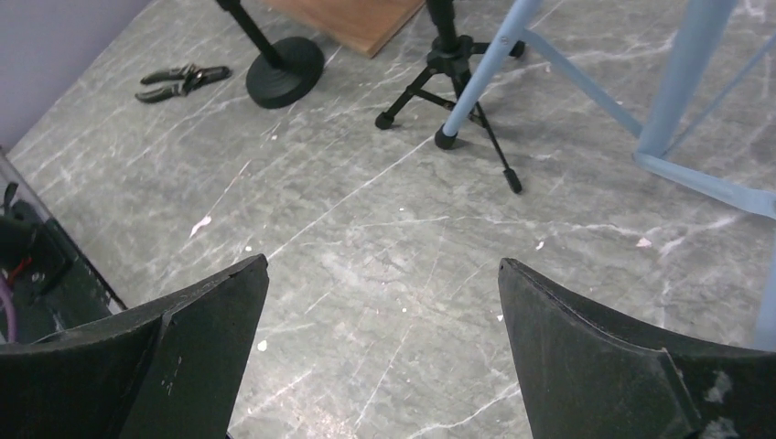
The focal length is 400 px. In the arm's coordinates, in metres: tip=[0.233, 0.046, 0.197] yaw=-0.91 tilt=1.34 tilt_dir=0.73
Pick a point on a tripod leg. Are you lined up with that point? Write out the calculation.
Tripod leg: pixel (383, 121)
Where the gripper would land if lowered straight down: (465, 343)
Error right in the picture ≈ -0.065 m
Error up in the picture ≈ 0.226 m
Picture right, in the arm's axes = (cos(yaw), sin(yaw)) = (cos(-0.91), sin(-0.91)) = (0.614, -0.790)
Picture up, in the arm's axes = (-sin(yaw), cos(yaw)) = (0.790, 0.614)
Move = error right × picture right + error up × picture up = -0.065 × (0.614, -0.790) + 0.226 × (0.790, 0.614) = (0.139, 0.190) m
New position = tip + move = (0.233, 0.046) + (0.139, 0.190) = (0.372, 0.236) m
Distance to move = √(0.139² + 0.190²) = 0.235 m
Lined up (within 0.02 m)? 0.235 ≥ 0.02, so no
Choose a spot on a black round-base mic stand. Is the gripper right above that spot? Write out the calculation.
Black round-base mic stand: pixel (286, 69)
Where the gripper would land if lowered straight down: (465, 343)
Error right in the picture ≈ -0.194 m
Error up in the picture ≈ 0.340 m
Picture right, in the arm's axes = (cos(yaw), sin(yaw)) = (cos(-0.91), sin(-0.91)) = (0.614, -0.790)
Picture up, in the arm's axes = (-sin(yaw), cos(yaw)) = (0.790, 0.614)
Move = error right × picture right + error up × picture up = -0.194 × (0.614, -0.790) + 0.340 × (0.790, 0.614) = (0.149, 0.362) m
New position = tip + move = (0.233, 0.046) + (0.149, 0.362) = (0.382, 0.408) m
Distance to move = √(0.149² + 0.362²) = 0.391 m
Lined up (within 0.02 m)? 0.391 ≥ 0.02, so no
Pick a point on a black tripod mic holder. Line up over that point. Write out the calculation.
Black tripod mic holder: pixel (454, 48)
Where the gripper would land if lowered straight down: (465, 343)
Error right in the picture ≈ 0.026 m (measured in the arm's xy plane; from this camera angle, the point appears left of the landing spot)
Error up in the picture ≈ 0.209 m
Picture right, in the arm's axes = (cos(yaw), sin(yaw)) = (cos(-0.91), sin(-0.91)) = (0.614, -0.790)
Picture up, in the arm's axes = (-sin(yaw), cos(yaw)) = (0.790, 0.614)
Move = error right × picture right + error up × picture up = 0.026 × (0.614, -0.790) + 0.209 × (0.790, 0.614) = (0.181, 0.108) m
New position = tip + move = (0.233, 0.046) + (0.181, 0.108) = (0.414, 0.154) m
Distance to move = √(0.181² + 0.108²) = 0.211 m
Lined up to begin with (within 0.02 m)? 0.211 ≥ 0.02, so no
